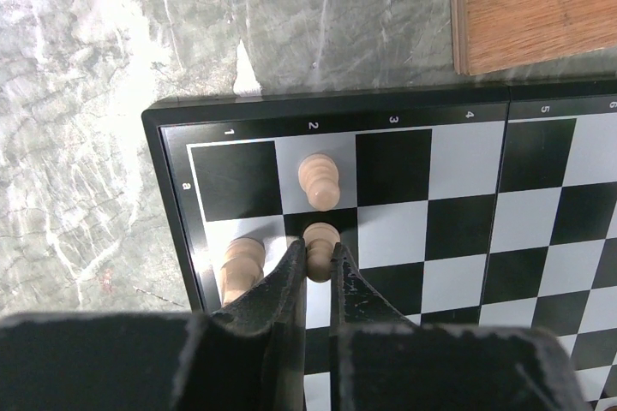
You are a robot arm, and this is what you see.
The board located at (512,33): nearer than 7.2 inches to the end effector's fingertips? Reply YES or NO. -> YES.
